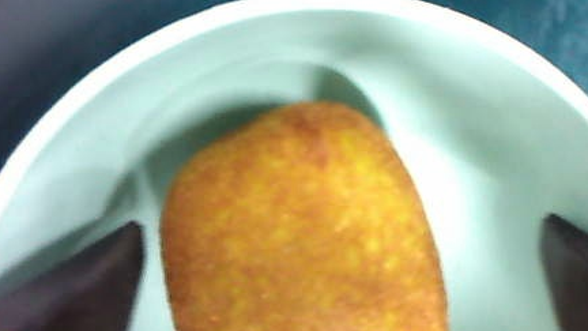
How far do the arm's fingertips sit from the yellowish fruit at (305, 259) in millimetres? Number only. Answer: 15
